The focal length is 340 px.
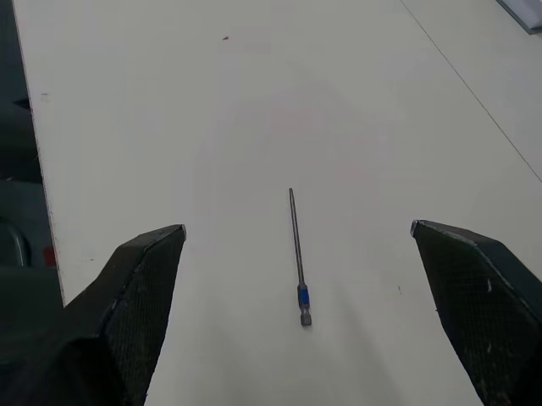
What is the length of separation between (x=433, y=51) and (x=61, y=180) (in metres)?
0.39

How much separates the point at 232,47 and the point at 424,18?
25.0 centimetres

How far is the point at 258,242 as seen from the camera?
223 millimetres

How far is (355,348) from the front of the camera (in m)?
0.20

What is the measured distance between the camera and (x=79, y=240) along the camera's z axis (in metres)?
0.21

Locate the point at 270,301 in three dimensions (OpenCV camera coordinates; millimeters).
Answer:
(3, 61, 203)

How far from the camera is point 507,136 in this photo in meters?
0.33

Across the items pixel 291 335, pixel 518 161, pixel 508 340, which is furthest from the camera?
pixel 518 161

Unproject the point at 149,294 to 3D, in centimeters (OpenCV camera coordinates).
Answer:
(-2.6, 2.1, 7.4)

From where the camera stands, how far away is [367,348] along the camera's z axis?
200 millimetres

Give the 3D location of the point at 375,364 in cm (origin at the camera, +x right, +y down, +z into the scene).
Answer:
(6.4, 9.6, 19.5)

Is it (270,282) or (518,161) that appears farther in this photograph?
(518,161)

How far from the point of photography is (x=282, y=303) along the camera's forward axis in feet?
0.67

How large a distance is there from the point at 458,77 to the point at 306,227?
0.866 ft

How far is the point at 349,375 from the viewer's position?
0.626 ft

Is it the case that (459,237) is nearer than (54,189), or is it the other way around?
(459,237)

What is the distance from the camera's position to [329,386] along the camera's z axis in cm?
18.5

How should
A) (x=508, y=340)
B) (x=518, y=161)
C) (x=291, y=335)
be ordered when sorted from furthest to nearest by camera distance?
(x=518, y=161)
(x=291, y=335)
(x=508, y=340)

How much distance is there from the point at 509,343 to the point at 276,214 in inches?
7.04

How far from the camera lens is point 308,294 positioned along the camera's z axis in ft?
0.69

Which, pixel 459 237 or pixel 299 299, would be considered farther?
pixel 299 299
